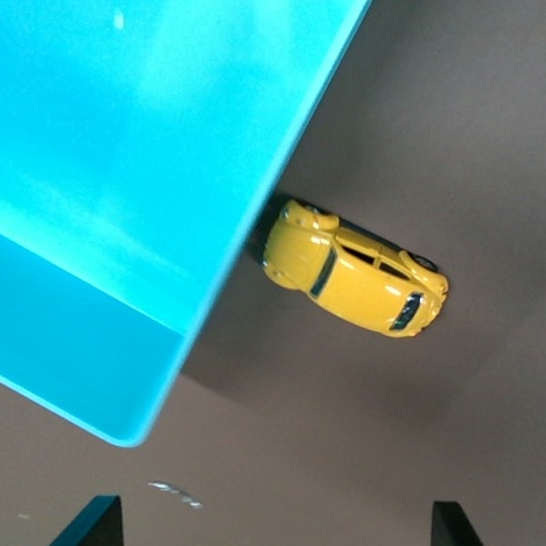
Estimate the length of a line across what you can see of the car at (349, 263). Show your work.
Actual size ≈ 5.3 cm
Edges: (327, 311), (366, 230)
Size in the image = √((366 - 327)² + (311 - 230)²) = 90 px
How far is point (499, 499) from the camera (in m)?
0.370
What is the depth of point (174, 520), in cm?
43.3
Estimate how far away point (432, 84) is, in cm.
26.1
